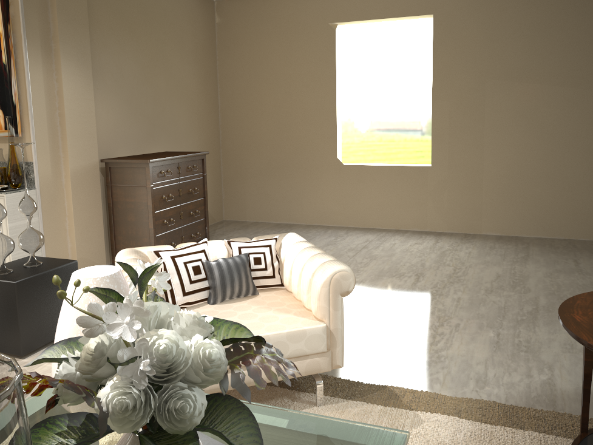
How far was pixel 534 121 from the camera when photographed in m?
4.51

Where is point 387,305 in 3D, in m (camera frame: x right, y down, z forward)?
(0.53, 0.47, 3.14)

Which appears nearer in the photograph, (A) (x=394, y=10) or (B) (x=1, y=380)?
(B) (x=1, y=380)

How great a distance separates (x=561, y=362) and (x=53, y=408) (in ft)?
24.8

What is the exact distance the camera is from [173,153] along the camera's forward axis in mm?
4354

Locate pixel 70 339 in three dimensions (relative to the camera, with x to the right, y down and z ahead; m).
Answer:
(-0.47, 0.24, 1.13)

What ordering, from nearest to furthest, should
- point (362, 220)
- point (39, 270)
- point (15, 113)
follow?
point (39, 270)
point (15, 113)
point (362, 220)

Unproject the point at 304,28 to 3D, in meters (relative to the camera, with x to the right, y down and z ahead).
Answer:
(0.08, -1.86, 5.04)

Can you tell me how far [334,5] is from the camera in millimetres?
4904

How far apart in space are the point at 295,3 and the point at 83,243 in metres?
2.96

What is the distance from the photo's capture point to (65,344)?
44.3 inches

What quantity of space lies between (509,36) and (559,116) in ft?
2.59

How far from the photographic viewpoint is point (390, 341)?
2.65 m

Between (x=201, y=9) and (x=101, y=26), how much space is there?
149 cm

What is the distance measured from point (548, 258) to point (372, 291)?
1.56 m

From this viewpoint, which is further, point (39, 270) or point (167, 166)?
point (167, 166)

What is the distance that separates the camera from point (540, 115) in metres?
4.48

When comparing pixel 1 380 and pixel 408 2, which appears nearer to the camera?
pixel 1 380

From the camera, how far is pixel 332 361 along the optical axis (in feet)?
6.65

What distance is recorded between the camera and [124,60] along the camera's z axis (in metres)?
4.12

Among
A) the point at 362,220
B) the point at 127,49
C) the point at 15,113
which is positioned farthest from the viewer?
the point at 362,220

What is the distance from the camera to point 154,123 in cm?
452

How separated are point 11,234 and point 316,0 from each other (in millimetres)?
3343
